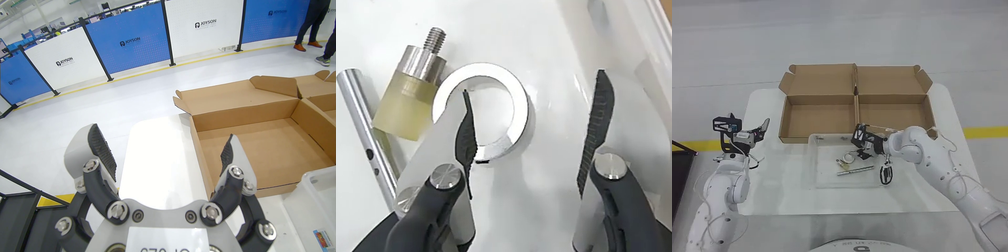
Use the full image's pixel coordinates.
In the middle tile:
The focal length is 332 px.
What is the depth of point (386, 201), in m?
0.17
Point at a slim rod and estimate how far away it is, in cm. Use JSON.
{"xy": [359, 116], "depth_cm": 18.3}
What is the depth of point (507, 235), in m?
0.17
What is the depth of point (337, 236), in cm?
18.2
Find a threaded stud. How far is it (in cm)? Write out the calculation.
Position in the image: (409, 87)
Edge pixels: (396, 136), (433, 28)
Size in the image = √((433 - 396)² + (136 - 28)²) = 114 px
True size ≈ 6.0 cm
Distance from the camera = focal length × true size / size in the image = 332 × 6.0 / 114 = 17.5 cm
